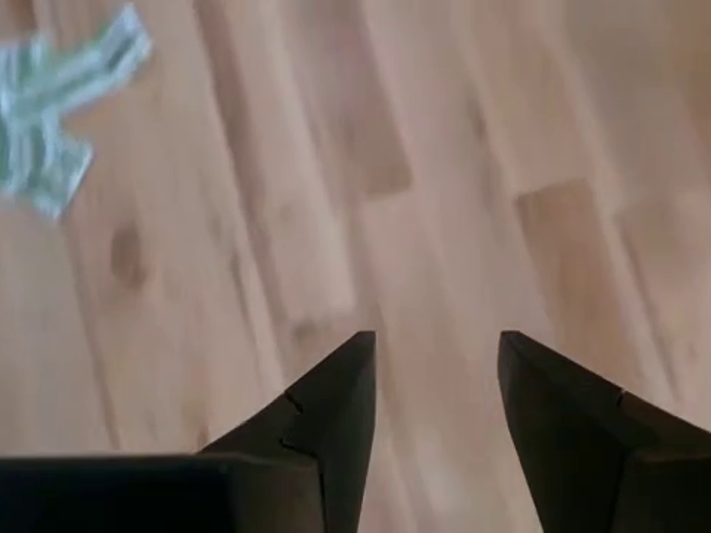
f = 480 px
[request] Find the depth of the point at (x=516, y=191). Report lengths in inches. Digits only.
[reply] 9.2
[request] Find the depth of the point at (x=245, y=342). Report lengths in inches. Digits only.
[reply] 9.7
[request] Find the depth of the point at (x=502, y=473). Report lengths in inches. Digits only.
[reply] 8.7
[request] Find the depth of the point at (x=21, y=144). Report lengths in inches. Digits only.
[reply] 10.8
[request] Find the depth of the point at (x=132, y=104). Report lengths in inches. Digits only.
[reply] 10.6
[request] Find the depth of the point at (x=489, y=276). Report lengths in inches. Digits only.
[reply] 9.1
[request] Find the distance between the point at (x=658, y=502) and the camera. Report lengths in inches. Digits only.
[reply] 1.9
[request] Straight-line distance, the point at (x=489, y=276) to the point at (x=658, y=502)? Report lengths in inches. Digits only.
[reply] 7.3
